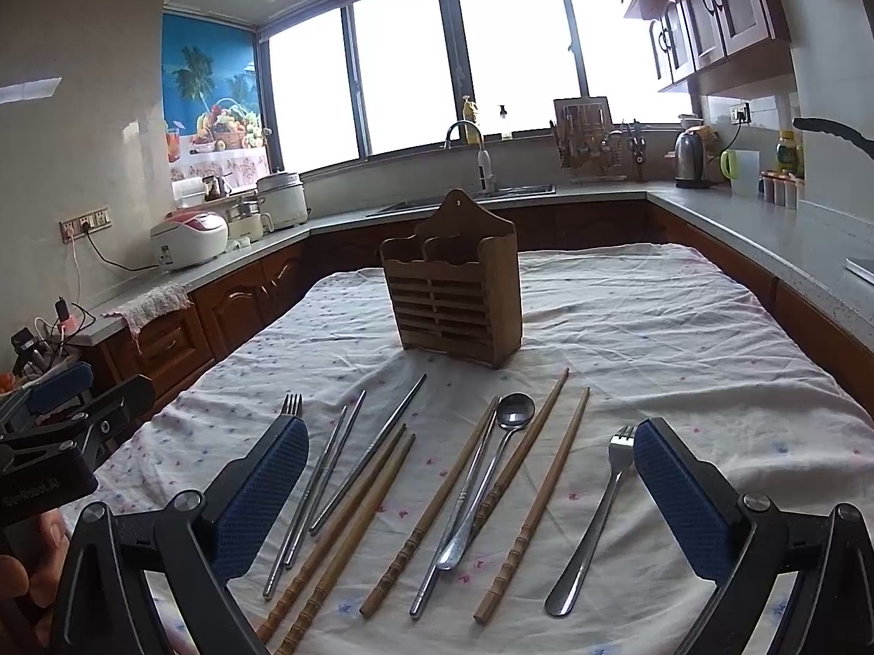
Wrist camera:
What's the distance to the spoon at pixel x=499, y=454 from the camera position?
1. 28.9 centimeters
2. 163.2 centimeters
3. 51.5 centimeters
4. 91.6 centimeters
1. 28.9 centimeters
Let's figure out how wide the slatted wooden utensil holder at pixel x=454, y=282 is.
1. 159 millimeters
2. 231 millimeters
1. 159 millimeters
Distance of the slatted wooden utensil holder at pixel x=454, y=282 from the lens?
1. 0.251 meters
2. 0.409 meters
2. 0.409 meters
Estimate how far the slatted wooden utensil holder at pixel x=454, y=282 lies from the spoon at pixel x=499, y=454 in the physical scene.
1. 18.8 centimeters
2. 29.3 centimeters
1. 18.8 centimeters
